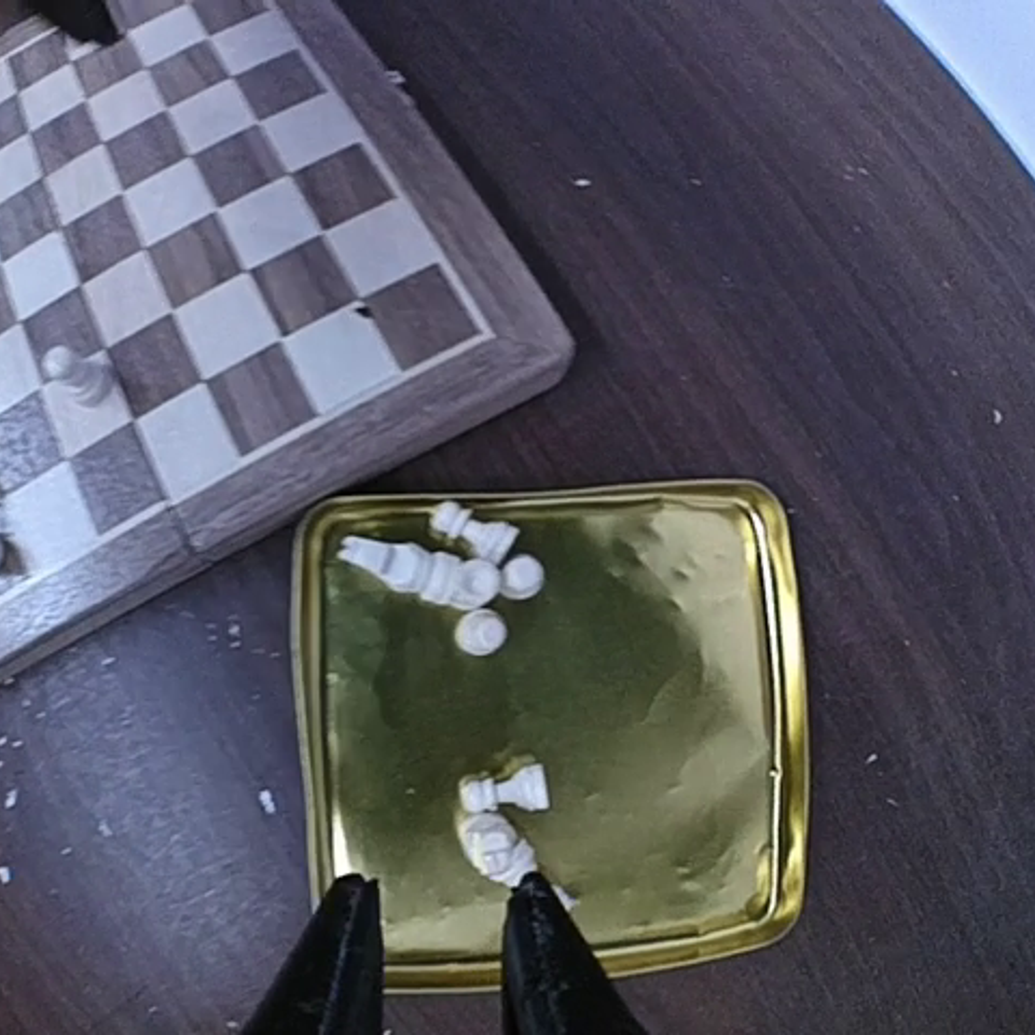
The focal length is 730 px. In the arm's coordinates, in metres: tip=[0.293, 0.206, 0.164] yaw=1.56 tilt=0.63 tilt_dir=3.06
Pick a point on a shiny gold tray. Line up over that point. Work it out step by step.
Shiny gold tray: pixel (647, 678)
Spot straight below the gripper: (421, 766)
Offset right in the image ~ 0.081 m
Offset up in the image ~ 0.028 m
Image right, in the arm's axes = (cos(yaw), sin(yaw)) = (cos(1.56), sin(1.56)) = (0.011, 1.000)
Image up, in the arm's axes = (-sin(yaw), cos(yaw)) = (-1.000, 0.011)
Move = offset right * image right + offset up * image up = 0.081 * (0.011, 1.000) + 0.028 * (-1.000, 0.011) = (-0.027, 0.081) m
Goal = tip + move = (0.293, 0.206) + (-0.027, 0.081) = (0.266, 0.287) m
Distance to move = sqrt((-0.027)**2 + 0.081**2) = 0.085 m
Lined up before the move (within 0.02 m)? 0.085 >= 0.02, so no
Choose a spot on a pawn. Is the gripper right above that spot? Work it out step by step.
Pawn: pixel (87, 378)
Spot straight below the gripper: (421, 766)
Offset right in the image ~ -0.112 m
Offset up in the image ~ 0.130 m
Image right, in the arm's axes = (cos(yaw), sin(yaw)) = (cos(1.56), sin(1.56)) = (0.011, 1.000)
Image up, in the arm's axes = (-sin(yaw), cos(yaw)) = (-1.000, 0.011)
Move = offset right * image right + offset up * image up = -0.112 * (0.011, 1.000) + 0.130 * (-1.000, 0.011) = (-0.131, -0.111) m
Goal = tip + move = (0.293, 0.206) + (-0.131, -0.111) = (0.162, 0.095) m
Distance to move = sqrt((-0.131)**2 + (-0.111)**2) = 0.172 m
Lined up (within 0.02 m)? 0.172 >= 0.02, so no
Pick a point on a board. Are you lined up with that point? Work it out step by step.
Board: pixel (216, 210)
Spot straight below the gripper: (421, 766)
Offset right in the image ~ -0.073 m
Offset up in the image ~ 0.196 m
Image right, in the arm's axes = (cos(yaw), sin(yaw)) = (cos(1.56), sin(1.56)) = (0.011, 1.000)
Image up, in the arm's axes = (-sin(yaw), cos(yaw)) = (-1.000, 0.011)
Move = offset right * image right + offset up * image up = -0.073 * (0.011, 1.000) + 0.196 * (-1.000, 0.011) = (-0.197, -0.071) m
Goal = tip + move = (0.293, 0.206) + (-0.197, -0.071) = (0.096, 0.135) m
Distance to move = sqrt((-0.197)**2 + (-0.071)**2) = 0.209 m
Lined up (within 0.02 m)? 0.209 >= 0.02, so no
